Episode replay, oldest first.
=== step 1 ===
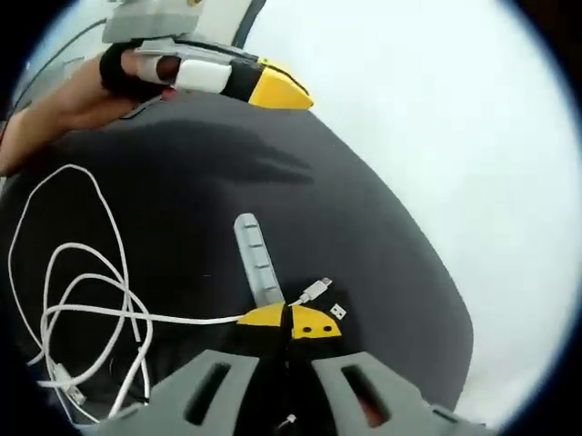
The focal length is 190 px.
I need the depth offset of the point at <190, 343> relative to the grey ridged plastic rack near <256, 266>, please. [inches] -1.7 inches, approximately.
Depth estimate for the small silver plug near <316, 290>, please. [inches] Depth: 5.2 inches.
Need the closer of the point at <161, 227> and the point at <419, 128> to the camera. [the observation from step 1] Pretty sure it's the point at <161, 227>.
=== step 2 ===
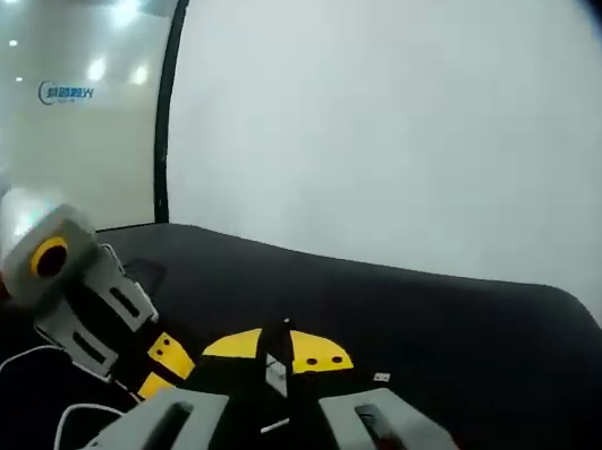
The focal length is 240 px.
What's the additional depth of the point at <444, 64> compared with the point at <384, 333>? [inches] Around 3.2 inches deeper.
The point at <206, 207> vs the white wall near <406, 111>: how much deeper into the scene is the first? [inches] It's 12.3 inches deeper.
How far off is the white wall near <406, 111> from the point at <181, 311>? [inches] That's roughly 17.7 inches.
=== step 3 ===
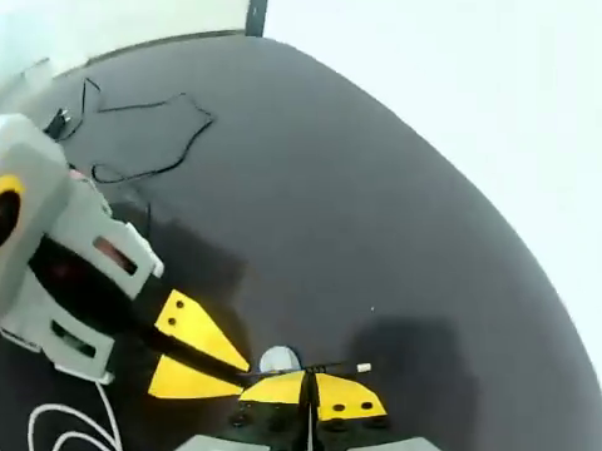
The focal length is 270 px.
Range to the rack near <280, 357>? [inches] Maybe 4.7 inches.
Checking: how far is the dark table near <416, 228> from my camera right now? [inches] It's 8.0 inches away.
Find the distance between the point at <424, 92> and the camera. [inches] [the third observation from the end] Roughly 8.6 inches from the viewpoint.
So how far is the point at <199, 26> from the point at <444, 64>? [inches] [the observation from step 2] It comes to 34.5 inches.
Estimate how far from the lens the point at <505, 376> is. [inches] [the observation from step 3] 4.9 inches or so.
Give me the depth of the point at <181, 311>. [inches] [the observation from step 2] It's about 9.3 inches away.
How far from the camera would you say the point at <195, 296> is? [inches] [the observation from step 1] The point at <195, 296> sits about 4.1 inches away.
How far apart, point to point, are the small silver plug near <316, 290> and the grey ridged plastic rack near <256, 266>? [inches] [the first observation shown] About 1.9 inches.
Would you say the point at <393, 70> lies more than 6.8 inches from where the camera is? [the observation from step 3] yes
